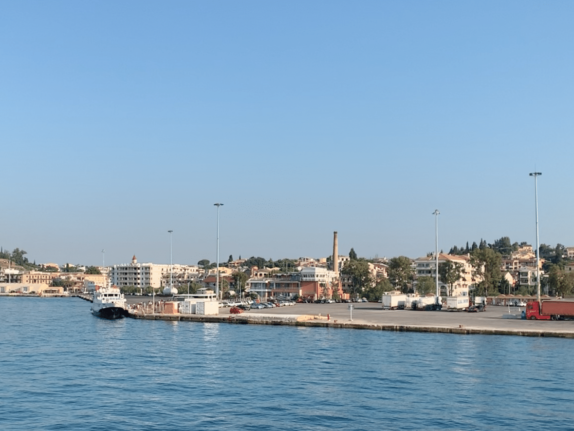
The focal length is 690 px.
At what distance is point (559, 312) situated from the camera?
6966 centimetres

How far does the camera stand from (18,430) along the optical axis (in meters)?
25.9

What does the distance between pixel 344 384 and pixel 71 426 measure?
46.2 feet

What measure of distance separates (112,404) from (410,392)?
13.7 meters

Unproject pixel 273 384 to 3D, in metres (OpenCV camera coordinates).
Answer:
(-0.69, 8.58, 35.21)

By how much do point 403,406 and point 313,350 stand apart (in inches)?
788

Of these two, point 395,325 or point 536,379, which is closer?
point 536,379

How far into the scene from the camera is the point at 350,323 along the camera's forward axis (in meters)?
67.1

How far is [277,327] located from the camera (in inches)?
2723

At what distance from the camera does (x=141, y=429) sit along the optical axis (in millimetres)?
25997

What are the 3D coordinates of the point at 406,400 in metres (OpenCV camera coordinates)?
(5.35, 8.25, 30.86)

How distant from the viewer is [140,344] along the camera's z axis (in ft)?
177

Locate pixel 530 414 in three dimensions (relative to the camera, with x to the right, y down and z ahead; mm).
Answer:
(9986, 8126, 28187)

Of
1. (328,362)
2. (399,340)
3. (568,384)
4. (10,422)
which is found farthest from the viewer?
(399,340)

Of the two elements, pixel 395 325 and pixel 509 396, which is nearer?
pixel 509 396

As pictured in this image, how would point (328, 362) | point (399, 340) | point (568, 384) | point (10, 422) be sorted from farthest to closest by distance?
1. point (399, 340)
2. point (328, 362)
3. point (568, 384)
4. point (10, 422)

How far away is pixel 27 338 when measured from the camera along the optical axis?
5974 cm

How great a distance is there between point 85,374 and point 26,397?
22.5 feet

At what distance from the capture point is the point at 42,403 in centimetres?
3077

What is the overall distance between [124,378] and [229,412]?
1091 centimetres

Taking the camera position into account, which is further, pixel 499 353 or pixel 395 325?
pixel 395 325

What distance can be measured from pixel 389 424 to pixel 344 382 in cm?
947

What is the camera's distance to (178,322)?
7612 cm
